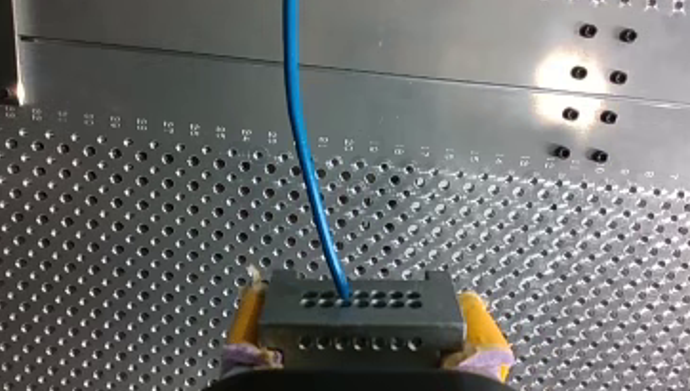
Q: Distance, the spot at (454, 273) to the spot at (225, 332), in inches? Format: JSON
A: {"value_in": 8.0}
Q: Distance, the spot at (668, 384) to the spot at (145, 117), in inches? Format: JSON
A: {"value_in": 19.7}
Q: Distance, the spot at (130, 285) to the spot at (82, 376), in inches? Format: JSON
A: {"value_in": 4.0}
